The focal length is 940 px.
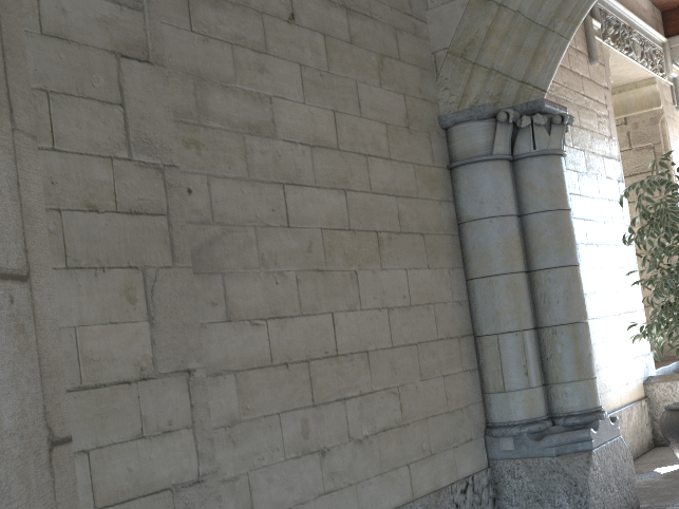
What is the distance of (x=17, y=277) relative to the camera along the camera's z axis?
1.94 m

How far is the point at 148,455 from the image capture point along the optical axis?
7.39ft

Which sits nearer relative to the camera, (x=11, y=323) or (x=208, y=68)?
(x=11, y=323)

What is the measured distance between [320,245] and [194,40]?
745 mm

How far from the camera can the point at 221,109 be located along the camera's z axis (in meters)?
2.70

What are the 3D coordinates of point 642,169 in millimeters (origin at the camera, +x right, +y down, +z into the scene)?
(2329, -654, 7112)

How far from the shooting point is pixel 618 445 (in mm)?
3816

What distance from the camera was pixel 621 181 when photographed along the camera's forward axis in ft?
19.1

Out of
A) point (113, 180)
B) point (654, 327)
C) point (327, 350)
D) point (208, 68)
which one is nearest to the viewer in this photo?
point (113, 180)

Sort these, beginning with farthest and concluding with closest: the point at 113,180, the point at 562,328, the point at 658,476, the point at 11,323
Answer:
the point at 658,476 > the point at 562,328 > the point at 113,180 > the point at 11,323

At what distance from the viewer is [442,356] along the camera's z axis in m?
3.54

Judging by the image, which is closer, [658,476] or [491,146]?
[491,146]

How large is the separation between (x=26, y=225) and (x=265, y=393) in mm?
897

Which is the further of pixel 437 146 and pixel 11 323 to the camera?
pixel 437 146

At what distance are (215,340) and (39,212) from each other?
0.62 m

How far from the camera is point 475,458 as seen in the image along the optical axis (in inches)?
143

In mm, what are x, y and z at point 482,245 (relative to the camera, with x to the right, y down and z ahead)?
(570, -36, 3718)

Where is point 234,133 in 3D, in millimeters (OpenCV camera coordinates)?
(-301, -349, 2731)

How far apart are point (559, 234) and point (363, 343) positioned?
1102 millimetres

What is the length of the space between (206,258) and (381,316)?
0.87 metres

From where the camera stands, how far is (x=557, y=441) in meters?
3.55

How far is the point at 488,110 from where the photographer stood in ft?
12.2

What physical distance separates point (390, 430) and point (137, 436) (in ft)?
3.72
